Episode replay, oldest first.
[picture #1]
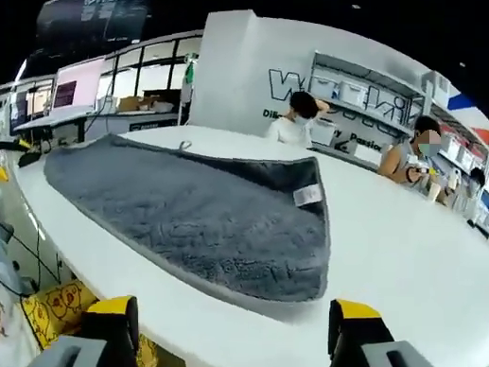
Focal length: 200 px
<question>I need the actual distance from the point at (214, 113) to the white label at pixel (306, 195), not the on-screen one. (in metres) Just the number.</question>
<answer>3.057</answer>
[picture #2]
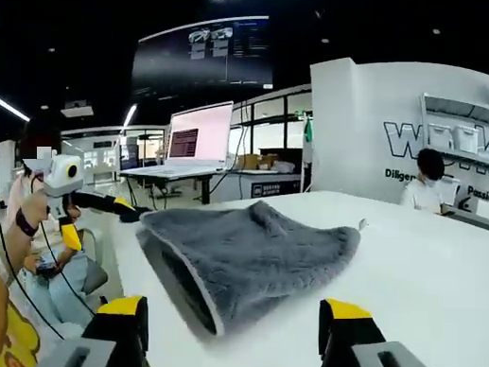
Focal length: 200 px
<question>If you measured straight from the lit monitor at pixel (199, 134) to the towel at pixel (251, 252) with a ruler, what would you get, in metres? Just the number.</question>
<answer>0.597</answer>
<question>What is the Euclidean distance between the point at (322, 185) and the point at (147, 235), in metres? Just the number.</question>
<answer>2.902</answer>
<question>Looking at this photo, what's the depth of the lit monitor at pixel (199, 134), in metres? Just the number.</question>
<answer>0.774</answer>
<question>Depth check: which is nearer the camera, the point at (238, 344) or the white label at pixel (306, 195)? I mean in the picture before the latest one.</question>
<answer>point at (238, 344)</answer>
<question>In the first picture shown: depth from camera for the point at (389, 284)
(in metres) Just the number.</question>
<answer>0.191</answer>
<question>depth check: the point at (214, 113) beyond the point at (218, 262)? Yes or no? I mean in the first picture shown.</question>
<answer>Yes.</answer>
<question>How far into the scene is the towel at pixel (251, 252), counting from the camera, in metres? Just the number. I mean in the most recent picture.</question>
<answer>0.302</answer>
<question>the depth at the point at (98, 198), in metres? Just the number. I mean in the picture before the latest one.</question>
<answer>0.262</answer>
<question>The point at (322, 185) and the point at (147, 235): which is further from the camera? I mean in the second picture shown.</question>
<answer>point at (322, 185)</answer>
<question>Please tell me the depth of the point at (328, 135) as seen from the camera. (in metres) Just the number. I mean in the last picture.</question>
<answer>2.822</answer>
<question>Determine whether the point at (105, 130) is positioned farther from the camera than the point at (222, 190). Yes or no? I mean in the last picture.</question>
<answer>Yes.</answer>
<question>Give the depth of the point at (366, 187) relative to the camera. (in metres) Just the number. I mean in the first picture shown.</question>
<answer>0.642</answer>
